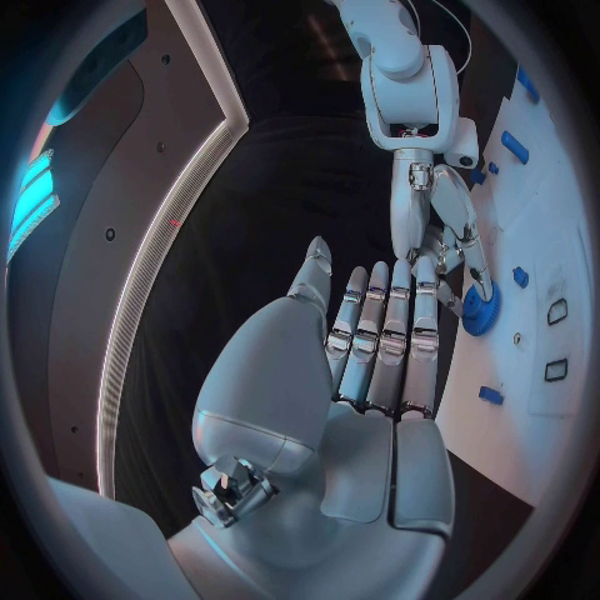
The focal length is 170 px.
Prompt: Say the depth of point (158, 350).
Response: 720 millimetres

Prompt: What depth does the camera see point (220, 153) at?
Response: 1072 millimetres

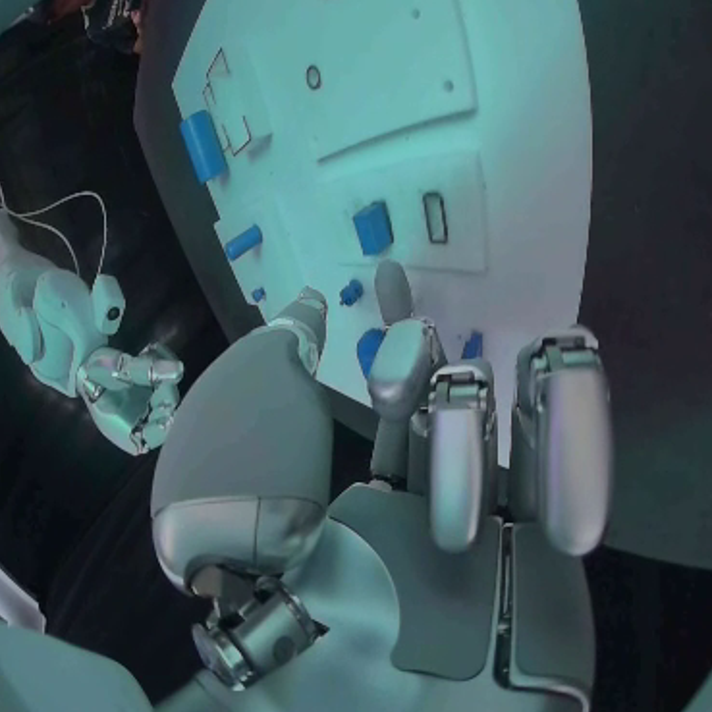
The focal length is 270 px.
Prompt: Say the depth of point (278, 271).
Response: 255 millimetres

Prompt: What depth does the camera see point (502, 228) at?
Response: 114 millimetres

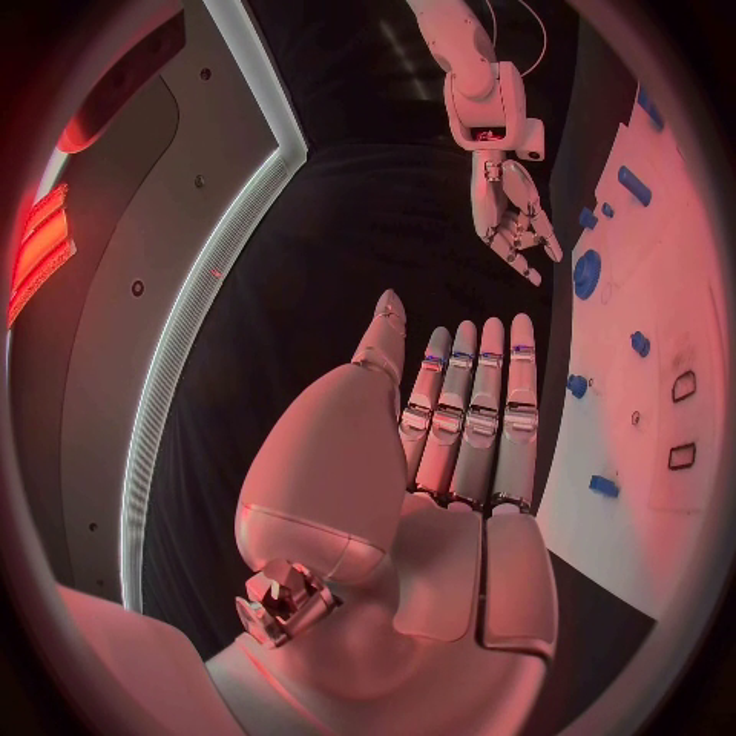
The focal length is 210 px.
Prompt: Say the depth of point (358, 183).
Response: 873 millimetres

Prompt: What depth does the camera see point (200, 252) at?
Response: 847 millimetres

